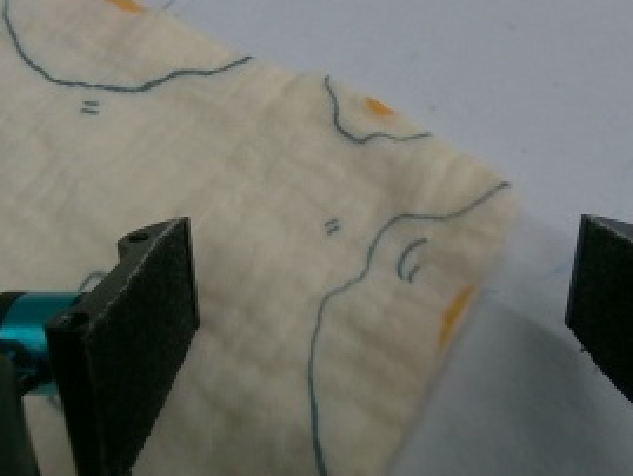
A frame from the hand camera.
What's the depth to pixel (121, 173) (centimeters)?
12.5 cm.
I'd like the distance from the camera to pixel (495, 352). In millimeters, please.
101 mm from the camera.
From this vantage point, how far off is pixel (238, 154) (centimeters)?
Estimated at 12.6 cm.
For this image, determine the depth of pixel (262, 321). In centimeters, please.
Somewhere near 10.6 cm.
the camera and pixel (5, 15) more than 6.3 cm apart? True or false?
True.
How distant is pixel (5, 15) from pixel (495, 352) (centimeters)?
Straight line: 16.5 cm.
